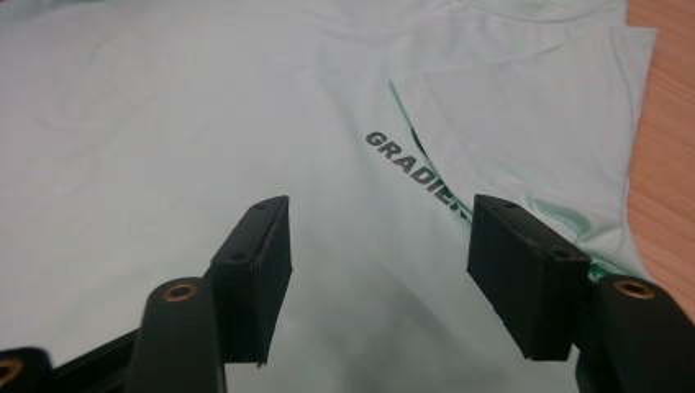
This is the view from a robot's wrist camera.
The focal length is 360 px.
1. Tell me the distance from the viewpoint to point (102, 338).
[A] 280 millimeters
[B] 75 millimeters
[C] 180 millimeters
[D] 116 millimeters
D
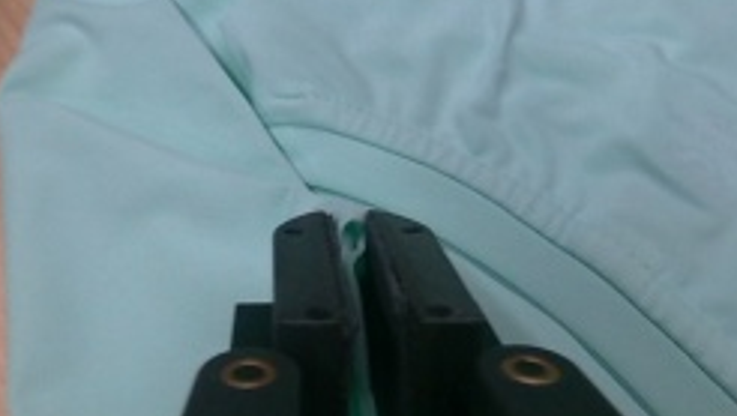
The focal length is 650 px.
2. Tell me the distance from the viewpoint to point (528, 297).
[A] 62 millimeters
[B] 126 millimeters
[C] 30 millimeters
B
